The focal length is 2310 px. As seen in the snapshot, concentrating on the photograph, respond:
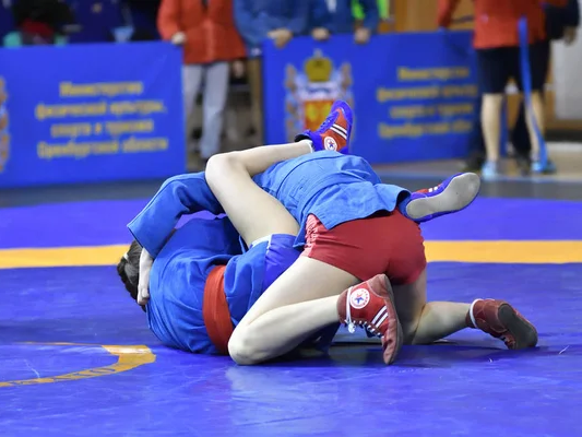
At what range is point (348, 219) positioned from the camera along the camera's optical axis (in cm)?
621

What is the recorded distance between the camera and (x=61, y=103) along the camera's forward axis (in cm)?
1540

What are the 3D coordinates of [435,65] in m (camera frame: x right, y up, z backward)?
(1.08, 1.15, -17.37)

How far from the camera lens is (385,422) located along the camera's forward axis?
499 cm

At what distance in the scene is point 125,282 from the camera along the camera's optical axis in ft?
23.7

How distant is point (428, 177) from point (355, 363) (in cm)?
936

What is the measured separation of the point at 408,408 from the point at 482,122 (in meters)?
11.6

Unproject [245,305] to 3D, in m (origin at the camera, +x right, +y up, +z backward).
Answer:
(-0.13, -0.24, -6.30)

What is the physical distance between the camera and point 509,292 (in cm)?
814

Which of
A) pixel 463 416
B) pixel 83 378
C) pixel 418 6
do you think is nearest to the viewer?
pixel 463 416

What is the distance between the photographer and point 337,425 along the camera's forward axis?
16.3 feet

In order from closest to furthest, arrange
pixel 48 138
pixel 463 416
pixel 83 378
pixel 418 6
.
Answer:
pixel 463 416 → pixel 83 378 → pixel 48 138 → pixel 418 6

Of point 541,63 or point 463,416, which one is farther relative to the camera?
point 541,63

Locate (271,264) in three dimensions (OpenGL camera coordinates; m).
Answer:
(-0.05, -0.13, -6.30)

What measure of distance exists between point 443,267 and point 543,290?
106cm

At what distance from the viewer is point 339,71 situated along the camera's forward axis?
16763 mm

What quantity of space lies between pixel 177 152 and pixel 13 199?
191cm

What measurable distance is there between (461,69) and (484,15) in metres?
2.41

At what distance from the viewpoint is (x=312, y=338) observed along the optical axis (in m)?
6.31

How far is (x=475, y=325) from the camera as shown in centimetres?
638

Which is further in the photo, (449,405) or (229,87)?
(229,87)

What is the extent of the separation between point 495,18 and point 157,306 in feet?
28.9

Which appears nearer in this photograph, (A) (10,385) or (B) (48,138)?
(A) (10,385)
